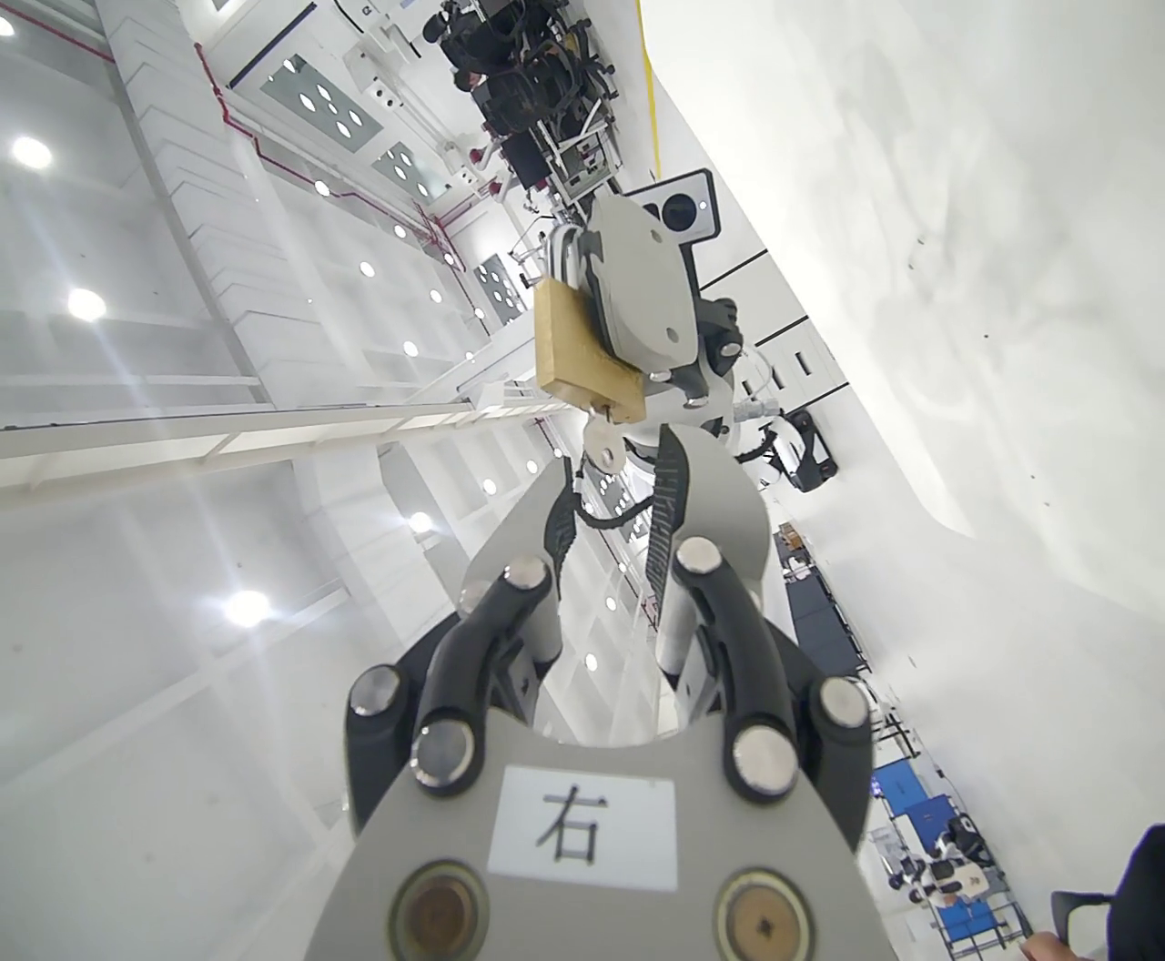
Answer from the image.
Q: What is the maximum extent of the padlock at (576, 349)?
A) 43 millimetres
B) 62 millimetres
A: A) 43 millimetres
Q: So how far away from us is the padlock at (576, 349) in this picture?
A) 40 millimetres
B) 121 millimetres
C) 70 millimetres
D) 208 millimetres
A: B) 121 millimetres
